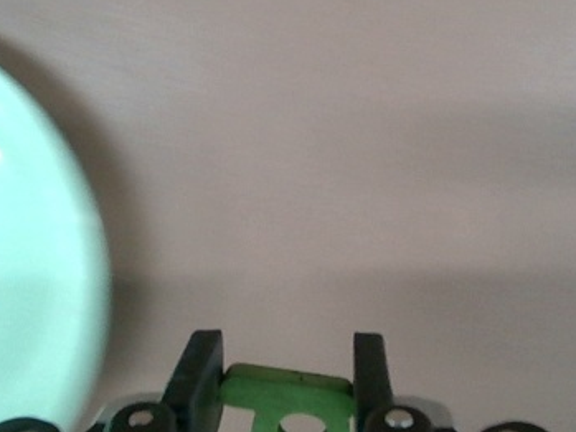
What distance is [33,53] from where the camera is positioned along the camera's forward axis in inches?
9.80

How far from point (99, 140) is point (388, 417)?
0.569ft

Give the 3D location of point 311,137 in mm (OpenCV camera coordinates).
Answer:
(9, -31, 246)

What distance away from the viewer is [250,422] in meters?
0.266

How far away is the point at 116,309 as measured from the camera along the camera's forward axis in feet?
0.864

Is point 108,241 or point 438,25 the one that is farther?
point 108,241

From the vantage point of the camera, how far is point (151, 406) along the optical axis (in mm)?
126

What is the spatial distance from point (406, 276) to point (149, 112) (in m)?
0.119

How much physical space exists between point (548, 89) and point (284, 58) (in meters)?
0.102

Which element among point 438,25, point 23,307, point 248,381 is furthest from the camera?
point 23,307

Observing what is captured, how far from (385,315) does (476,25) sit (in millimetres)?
118

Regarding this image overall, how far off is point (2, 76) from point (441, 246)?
0.566ft

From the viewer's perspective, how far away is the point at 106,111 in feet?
0.821

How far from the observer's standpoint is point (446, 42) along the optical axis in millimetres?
236

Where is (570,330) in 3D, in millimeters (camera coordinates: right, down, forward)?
(112, 45, 252)

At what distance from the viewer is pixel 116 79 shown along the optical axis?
0.814 ft

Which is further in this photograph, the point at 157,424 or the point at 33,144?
the point at 33,144

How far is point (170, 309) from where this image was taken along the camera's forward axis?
0.856ft

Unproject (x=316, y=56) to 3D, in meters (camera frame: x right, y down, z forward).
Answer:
(0.011, -0.061, 0.241)

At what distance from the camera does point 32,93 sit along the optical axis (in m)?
0.251

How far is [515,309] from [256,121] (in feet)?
0.412

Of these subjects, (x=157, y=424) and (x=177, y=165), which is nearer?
(x=157, y=424)

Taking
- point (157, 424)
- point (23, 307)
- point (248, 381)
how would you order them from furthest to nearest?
point (23, 307), point (248, 381), point (157, 424)
